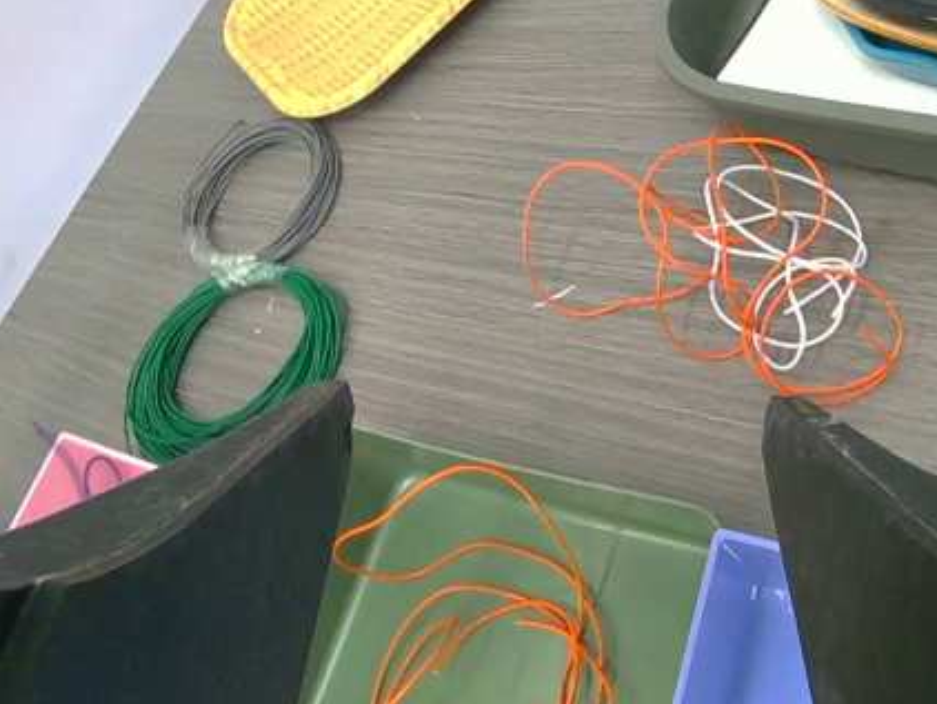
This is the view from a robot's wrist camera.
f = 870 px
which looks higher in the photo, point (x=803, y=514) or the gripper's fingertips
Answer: the gripper's fingertips
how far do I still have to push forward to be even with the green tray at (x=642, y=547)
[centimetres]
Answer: 7.5 centimetres
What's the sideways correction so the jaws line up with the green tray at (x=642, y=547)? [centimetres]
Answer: right: 3.3 centimetres
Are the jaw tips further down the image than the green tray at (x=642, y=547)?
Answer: no
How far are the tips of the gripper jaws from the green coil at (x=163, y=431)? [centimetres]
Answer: 40.7 centimetres
